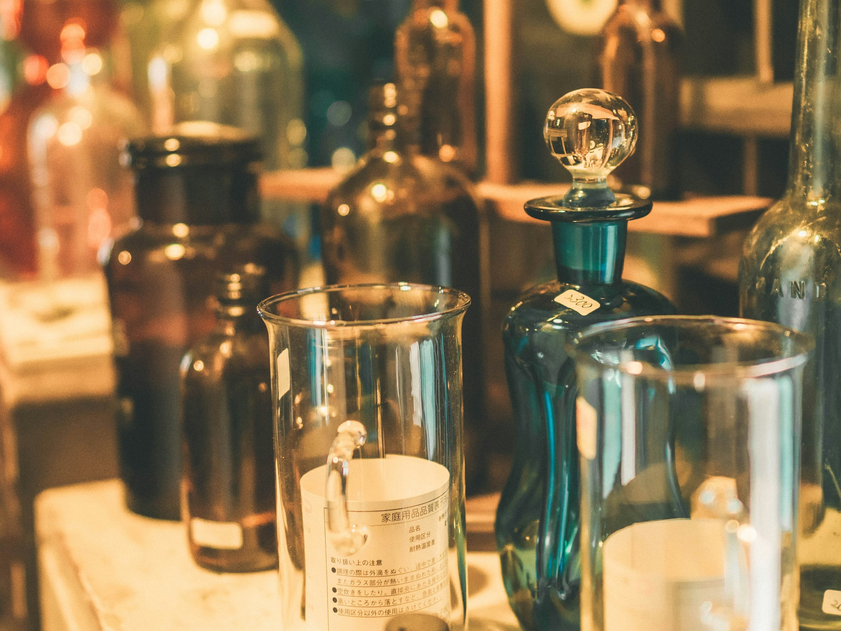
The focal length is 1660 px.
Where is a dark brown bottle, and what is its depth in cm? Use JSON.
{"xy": [416, 241], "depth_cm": 74.2}
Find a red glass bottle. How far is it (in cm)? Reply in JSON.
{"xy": [12, 125], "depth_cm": 115.5}
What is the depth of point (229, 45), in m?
1.020
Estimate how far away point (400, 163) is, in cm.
74.8
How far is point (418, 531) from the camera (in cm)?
62.2
